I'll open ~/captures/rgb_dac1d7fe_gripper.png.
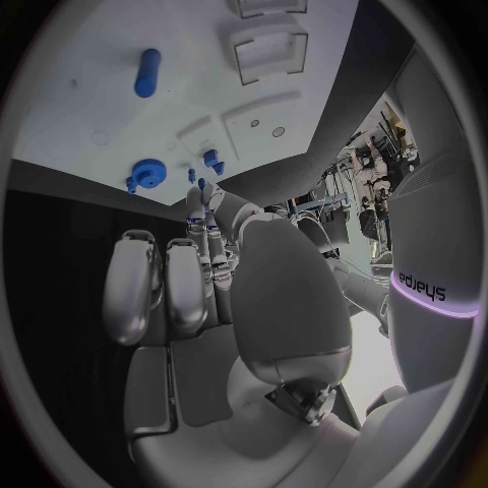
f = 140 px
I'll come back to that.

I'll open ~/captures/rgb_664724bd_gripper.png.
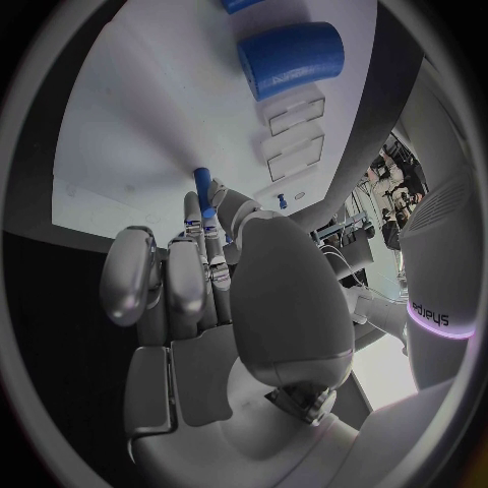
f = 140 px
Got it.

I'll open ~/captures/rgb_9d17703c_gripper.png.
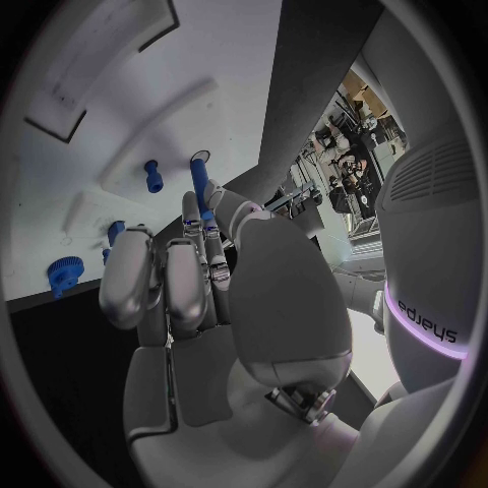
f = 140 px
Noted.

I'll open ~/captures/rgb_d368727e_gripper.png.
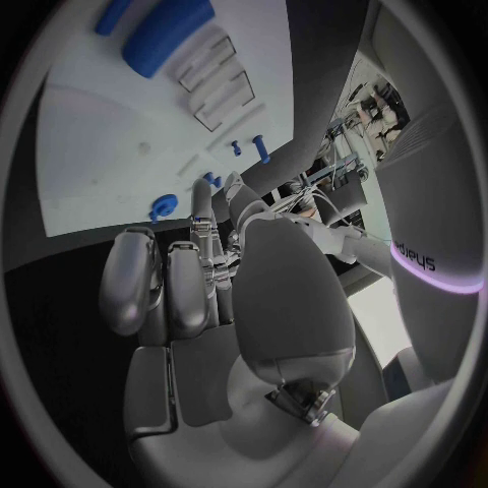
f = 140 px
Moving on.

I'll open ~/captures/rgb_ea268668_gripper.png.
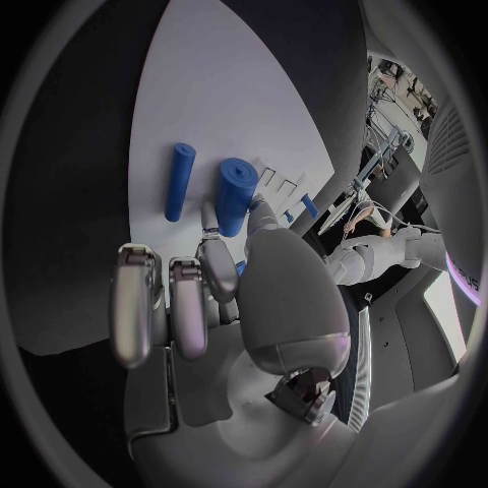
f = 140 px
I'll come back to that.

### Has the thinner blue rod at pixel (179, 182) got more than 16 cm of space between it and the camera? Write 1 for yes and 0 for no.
0

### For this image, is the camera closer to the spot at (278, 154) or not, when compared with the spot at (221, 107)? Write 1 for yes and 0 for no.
0

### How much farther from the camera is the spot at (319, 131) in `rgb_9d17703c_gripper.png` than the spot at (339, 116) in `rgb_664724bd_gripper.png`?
193.2 cm.

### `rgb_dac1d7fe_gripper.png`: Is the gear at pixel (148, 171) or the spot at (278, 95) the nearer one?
The spot at (278, 95).

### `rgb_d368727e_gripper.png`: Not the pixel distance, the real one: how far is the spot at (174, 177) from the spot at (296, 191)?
180.2 cm.

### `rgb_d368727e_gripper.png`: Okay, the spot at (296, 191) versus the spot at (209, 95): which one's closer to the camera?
The spot at (209, 95).

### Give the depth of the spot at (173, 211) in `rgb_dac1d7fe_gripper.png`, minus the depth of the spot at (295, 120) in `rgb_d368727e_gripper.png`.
18.6 cm.

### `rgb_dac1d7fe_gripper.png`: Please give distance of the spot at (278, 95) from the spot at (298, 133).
10.1 cm.

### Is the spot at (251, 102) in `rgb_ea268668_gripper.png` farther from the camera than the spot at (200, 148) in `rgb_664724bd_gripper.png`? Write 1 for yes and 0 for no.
0

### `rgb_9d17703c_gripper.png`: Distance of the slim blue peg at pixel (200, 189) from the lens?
12.1 cm.

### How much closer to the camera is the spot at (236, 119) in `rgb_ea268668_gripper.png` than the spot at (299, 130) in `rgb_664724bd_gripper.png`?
2.1 cm.

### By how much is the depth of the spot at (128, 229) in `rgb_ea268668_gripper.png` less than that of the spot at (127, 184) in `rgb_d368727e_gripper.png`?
6.3 cm.

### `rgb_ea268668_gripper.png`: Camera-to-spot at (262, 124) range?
10.1 cm.

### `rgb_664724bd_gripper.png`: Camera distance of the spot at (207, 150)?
11.7 cm.

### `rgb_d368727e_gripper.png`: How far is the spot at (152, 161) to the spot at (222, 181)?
19.8 cm.

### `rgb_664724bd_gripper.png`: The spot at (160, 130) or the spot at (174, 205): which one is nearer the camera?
The spot at (160, 130).

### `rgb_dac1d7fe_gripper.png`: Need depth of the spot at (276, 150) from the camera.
25.6 cm.

